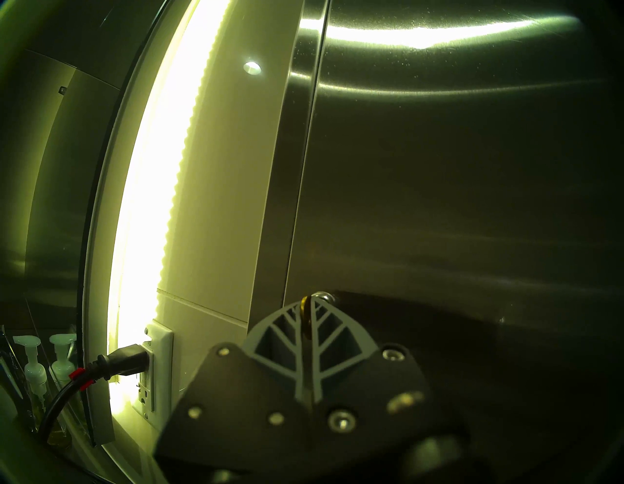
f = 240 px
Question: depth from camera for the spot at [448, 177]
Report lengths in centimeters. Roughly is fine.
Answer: approximately 11 cm

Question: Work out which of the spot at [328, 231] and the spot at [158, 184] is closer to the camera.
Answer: the spot at [328, 231]

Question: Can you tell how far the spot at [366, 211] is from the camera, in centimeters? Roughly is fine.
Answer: approximately 13 cm

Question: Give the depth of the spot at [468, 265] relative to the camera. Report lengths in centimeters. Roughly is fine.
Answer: approximately 11 cm

